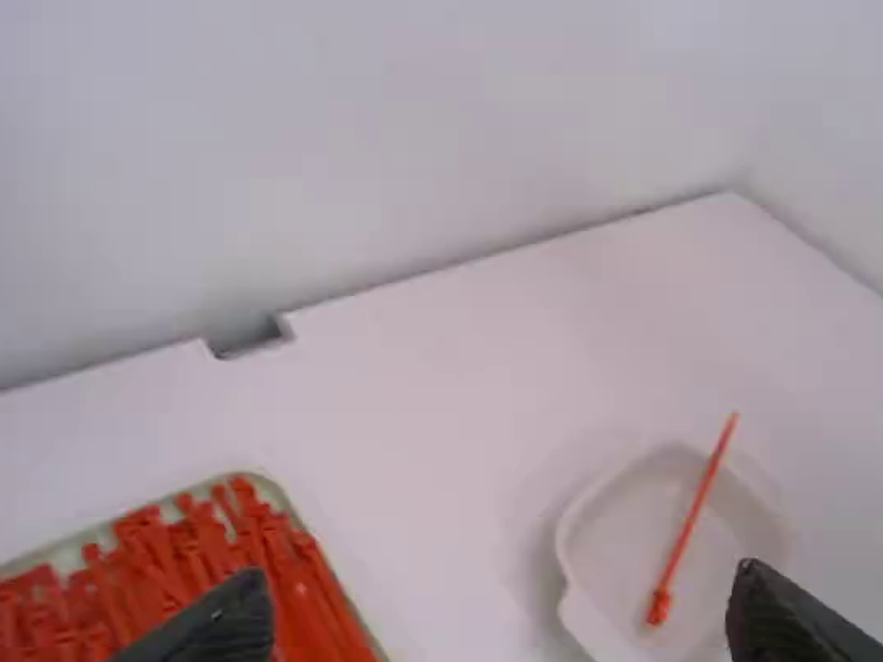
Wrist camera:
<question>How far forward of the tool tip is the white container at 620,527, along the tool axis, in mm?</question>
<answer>Approx. 313mm.</answer>
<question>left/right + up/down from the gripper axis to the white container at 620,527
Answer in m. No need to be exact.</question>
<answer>The gripper should go 0.09m right and 0.25m down.</answer>
